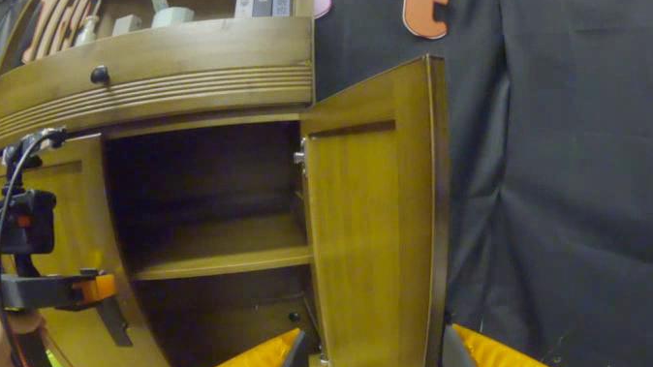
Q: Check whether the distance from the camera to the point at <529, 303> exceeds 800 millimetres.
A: Nope.
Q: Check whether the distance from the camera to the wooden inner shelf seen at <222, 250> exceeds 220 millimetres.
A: Yep.
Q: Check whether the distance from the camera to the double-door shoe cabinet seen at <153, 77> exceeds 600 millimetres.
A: Nope.
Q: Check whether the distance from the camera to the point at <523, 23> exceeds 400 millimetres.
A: Yep.
